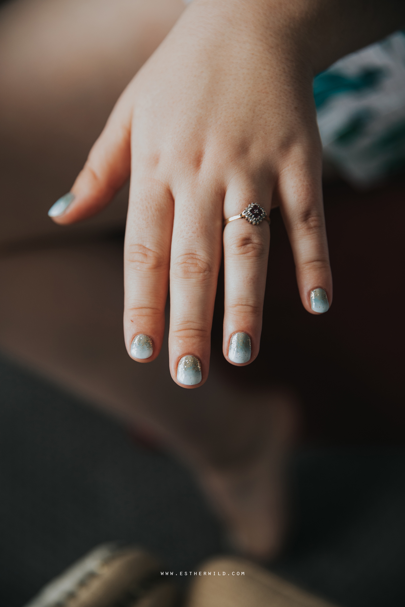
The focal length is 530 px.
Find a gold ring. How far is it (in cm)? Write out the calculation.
Location: (250, 215)
Endpoints: (224, 220), (266, 213)
Apparent span = sqrt((266 - 224)^2 + (220 - 213)^2) = 43 px
Physical span ≈ 1.8 cm
Distance from the camera = focal length * physical span / apparent span = 530 * 1.8 / 43 = 22.2 cm
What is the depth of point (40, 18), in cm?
28.3
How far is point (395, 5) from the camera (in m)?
0.267
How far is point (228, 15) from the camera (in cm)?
23.8
